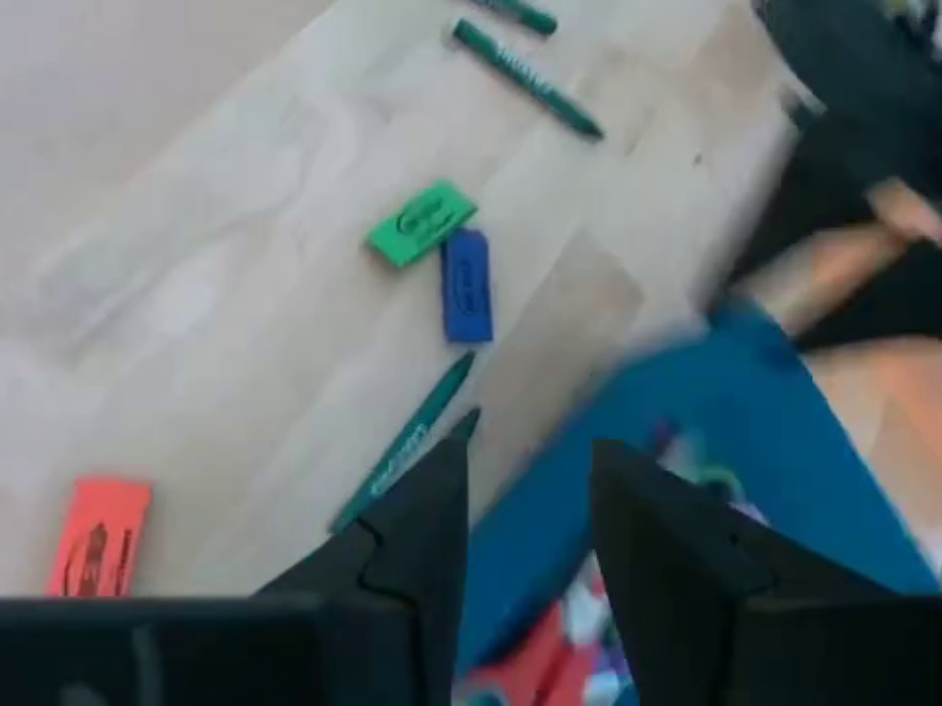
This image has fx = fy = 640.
Query: What's the left-right separation from the fingertips to the blue eraser @ (466, 285)?
Result: Left 0.013 m
Query: Need to align with the green eraser @ (420, 222): what's my horizontal and vertical correction?
Result: Left 0.031 m and up 0.020 m
Query: How far does the TCP still need to travel forward to reach the level of the orange-red eraser @ (99, 534)?
Result: 0.057 m
Query: Which way to the orange-red eraser @ (99, 534) from the tool tip, left or right?
Result: Left
Query: Need depth of the green eraser @ (420, 222) from the camera.
Result: 0.253 m
Query: What advance is still needed to bring the fingertips level with the blue eraser @ (466, 285)?
Result: 0.157 m
